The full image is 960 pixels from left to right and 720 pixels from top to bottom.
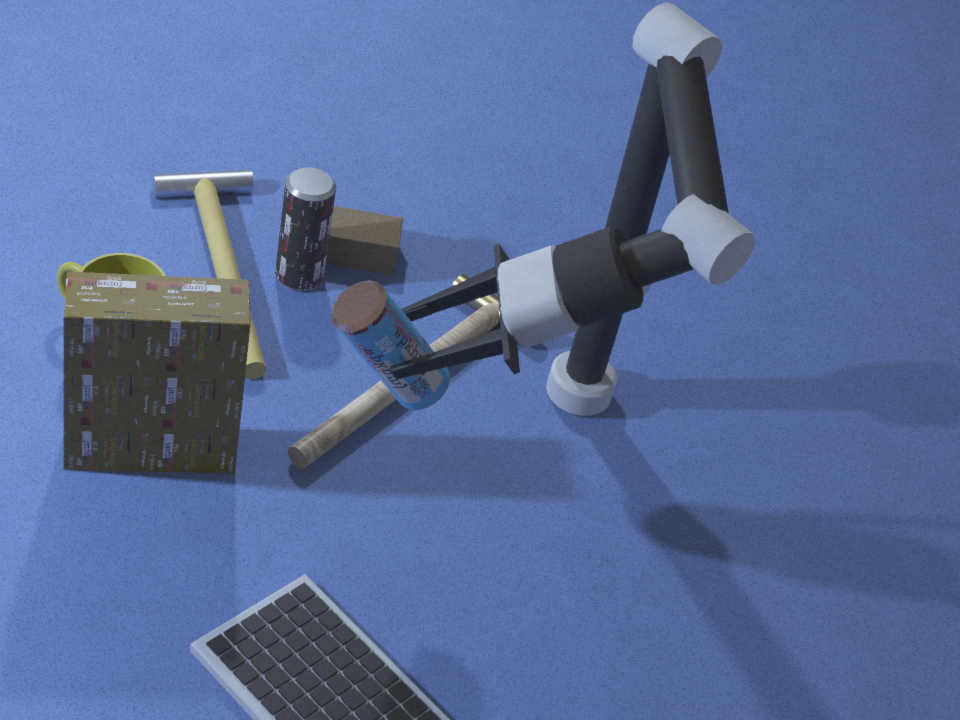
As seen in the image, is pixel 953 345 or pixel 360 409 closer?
pixel 360 409

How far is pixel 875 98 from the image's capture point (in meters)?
2.32

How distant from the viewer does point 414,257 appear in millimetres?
1933

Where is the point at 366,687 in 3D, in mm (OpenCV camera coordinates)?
(-98, 284, 1492)

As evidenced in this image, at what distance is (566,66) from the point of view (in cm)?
225.4

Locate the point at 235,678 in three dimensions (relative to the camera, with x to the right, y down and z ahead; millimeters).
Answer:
(-210, 274, 1480)

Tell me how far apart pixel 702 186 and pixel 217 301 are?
1.453ft

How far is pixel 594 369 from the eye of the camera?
1.77 m

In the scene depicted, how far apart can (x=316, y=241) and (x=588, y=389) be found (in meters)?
0.33

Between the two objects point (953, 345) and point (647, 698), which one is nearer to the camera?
point (647, 698)

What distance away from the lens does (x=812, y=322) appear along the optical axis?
6.458 ft

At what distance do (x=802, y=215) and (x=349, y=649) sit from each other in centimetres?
89.3

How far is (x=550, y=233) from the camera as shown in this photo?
78.87 inches

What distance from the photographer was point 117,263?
1734 millimetres

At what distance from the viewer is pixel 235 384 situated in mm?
1575

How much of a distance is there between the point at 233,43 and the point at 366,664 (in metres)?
0.96

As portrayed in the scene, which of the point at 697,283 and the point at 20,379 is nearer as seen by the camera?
the point at 20,379
